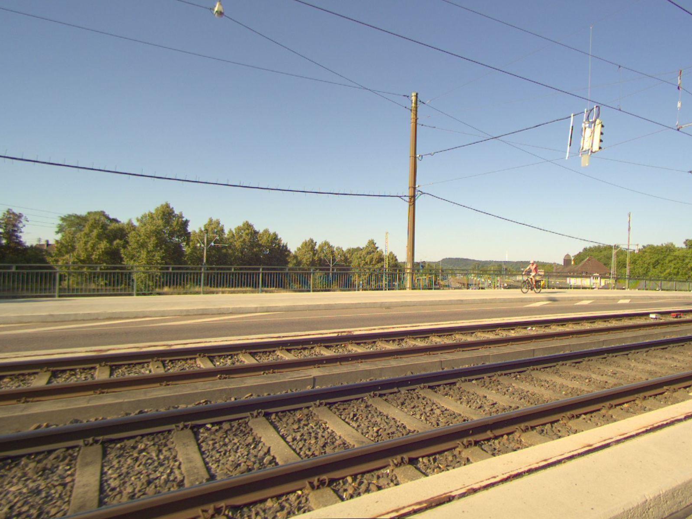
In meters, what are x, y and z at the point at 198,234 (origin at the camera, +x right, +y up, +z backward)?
(-22.89, 3.74, -67.70)

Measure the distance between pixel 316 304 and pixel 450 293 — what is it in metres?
7.80

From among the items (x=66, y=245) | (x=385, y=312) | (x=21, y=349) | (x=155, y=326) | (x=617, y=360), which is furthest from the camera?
(x=66, y=245)

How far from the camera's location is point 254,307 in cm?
1542

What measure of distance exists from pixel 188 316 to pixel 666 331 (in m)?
13.0

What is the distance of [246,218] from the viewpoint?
77755 millimetres

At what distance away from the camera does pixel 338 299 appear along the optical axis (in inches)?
672

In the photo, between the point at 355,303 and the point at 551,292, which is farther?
the point at 551,292

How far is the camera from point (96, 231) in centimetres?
4914

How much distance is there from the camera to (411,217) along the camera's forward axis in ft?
82.2

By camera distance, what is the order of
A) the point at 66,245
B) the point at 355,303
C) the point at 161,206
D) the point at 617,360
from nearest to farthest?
1. the point at 617,360
2. the point at 355,303
3. the point at 66,245
4. the point at 161,206

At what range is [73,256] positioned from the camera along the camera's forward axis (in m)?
47.4

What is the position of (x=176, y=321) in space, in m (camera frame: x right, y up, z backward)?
(-4.81, -1.71, -12.40)

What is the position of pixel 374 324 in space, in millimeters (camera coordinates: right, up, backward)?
(773, -1689, -11469)

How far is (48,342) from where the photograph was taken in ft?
29.5

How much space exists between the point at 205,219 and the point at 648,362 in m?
70.4

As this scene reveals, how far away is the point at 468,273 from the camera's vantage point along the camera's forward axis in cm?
2628

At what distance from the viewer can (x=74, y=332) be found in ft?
34.3

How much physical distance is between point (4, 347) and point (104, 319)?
448 centimetres

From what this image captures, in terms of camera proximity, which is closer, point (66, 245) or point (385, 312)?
point (385, 312)

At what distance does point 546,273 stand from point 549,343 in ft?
82.4

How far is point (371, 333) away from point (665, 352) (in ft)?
17.1

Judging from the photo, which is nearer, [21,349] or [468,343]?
[468,343]
